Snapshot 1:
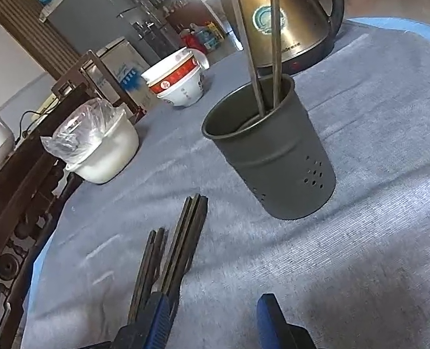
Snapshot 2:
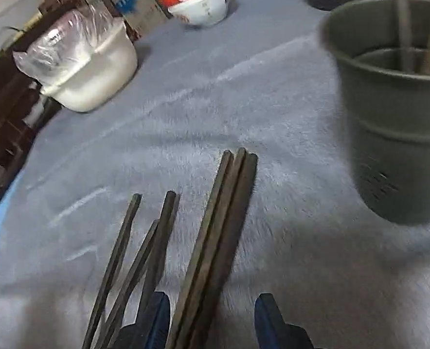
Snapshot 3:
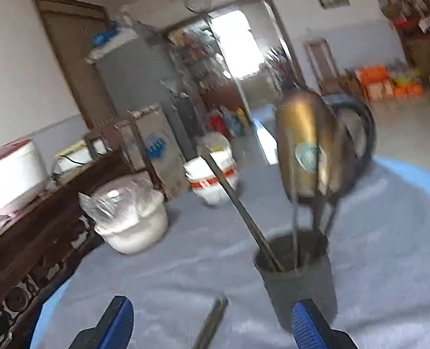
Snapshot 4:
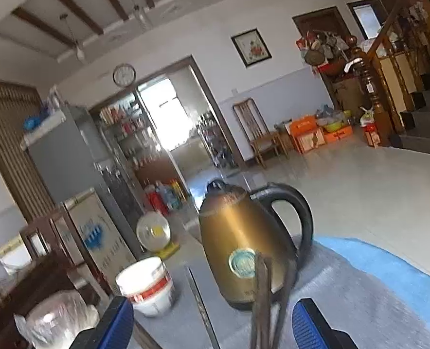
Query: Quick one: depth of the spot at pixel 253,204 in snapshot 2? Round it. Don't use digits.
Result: Twenty centimetres.
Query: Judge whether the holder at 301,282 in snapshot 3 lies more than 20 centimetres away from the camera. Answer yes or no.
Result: Yes.
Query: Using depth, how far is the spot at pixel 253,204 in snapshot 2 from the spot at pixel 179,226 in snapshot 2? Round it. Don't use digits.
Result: Six centimetres.
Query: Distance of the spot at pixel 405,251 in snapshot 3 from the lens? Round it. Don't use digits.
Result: Thirty-four centimetres.
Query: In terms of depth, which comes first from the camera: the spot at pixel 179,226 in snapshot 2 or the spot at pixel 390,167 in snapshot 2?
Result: The spot at pixel 390,167 in snapshot 2.
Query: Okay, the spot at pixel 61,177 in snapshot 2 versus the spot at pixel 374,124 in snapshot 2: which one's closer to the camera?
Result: The spot at pixel 374,124 in snapshot 2.
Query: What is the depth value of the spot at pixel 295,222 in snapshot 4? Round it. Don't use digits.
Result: Two hundred twenty-eight centimetres.
